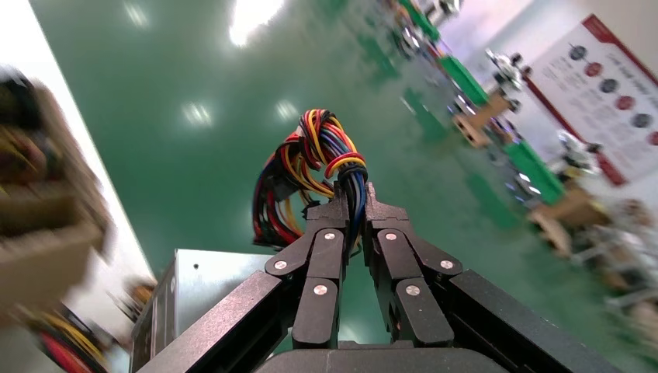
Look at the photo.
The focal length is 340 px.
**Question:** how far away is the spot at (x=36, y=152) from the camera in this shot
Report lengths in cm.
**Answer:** 42.8 centimetres

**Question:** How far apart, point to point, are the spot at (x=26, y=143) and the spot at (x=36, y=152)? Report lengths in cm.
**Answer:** 1.6 centimetres

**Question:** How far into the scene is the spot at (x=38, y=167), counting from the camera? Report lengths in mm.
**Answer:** 430 millimetres

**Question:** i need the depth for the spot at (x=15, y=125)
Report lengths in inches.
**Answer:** 17.6 inches

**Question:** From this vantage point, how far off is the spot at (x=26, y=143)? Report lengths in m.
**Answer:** 0.426 metres

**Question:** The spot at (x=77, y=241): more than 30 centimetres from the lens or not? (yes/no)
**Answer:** yes

